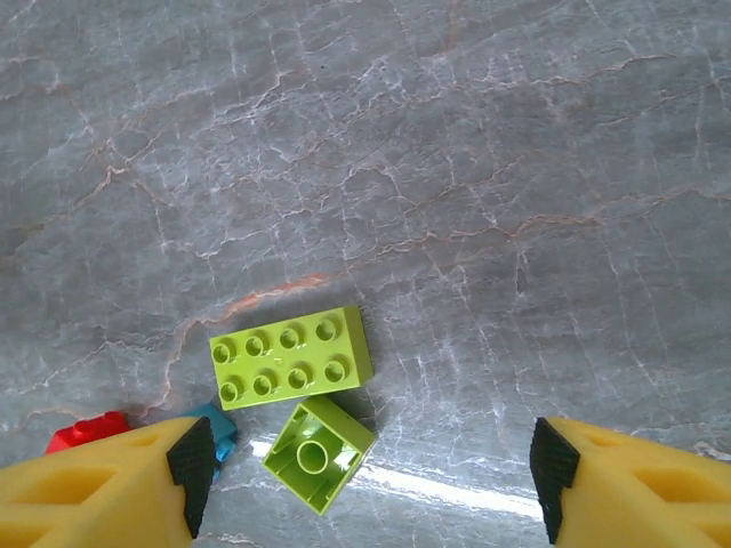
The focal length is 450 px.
If you convert top-origin pixel y to y-up coordinates using y' = height - y, which has the smaller y', the long lime lego at (291,356) or the small lime lego at (320,453)?
the small lime lego
Which is safer from a crop that removes the top part of the photo, the long lime lego at (291,356) or the small lime lego at (320,453)?
the small lime lego
